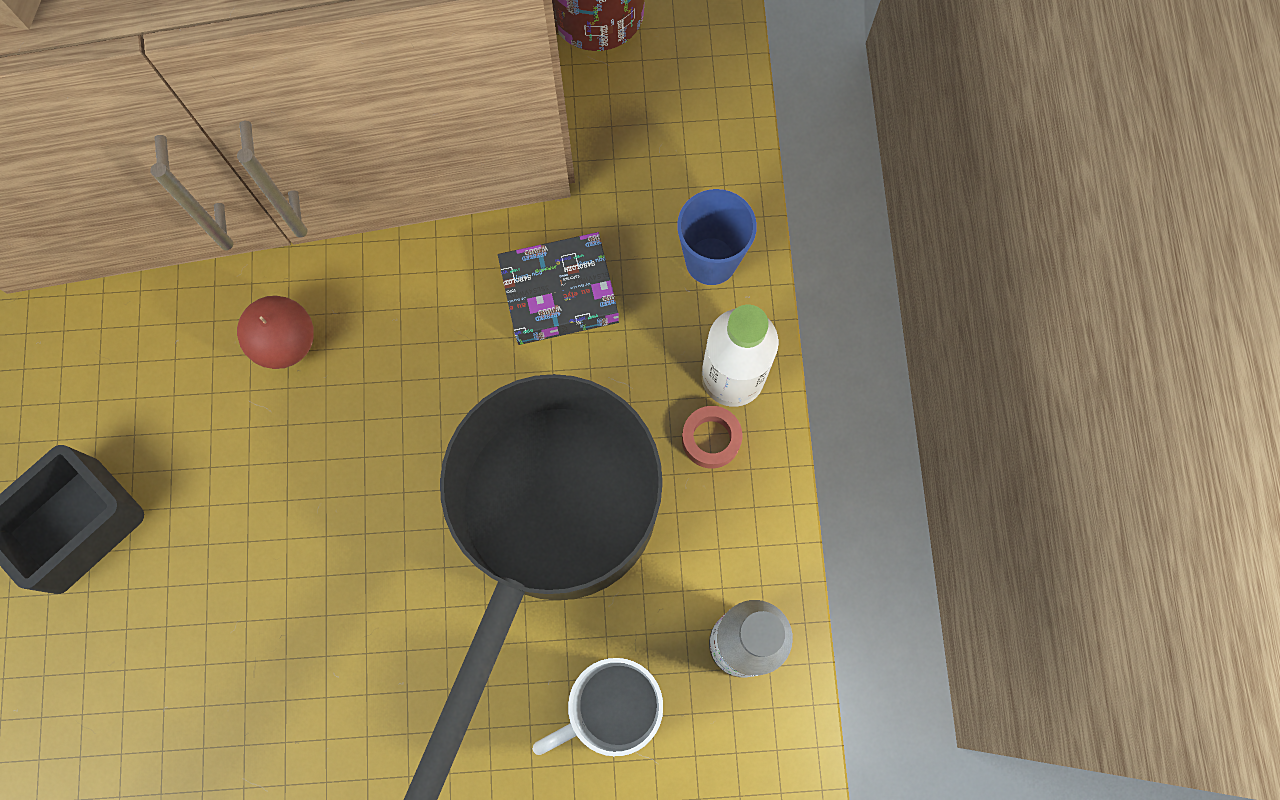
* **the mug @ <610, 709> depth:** 92.5 cm.
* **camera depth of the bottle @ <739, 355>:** 87.6 cm.
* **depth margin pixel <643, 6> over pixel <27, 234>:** 14.7 cm.
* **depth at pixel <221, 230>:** 90.3 cm.
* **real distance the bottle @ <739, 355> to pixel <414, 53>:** 31.9 cm.
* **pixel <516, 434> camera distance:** 98.1 cm.
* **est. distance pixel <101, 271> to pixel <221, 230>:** 17.6 cm.
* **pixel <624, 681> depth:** 93.0 cm.
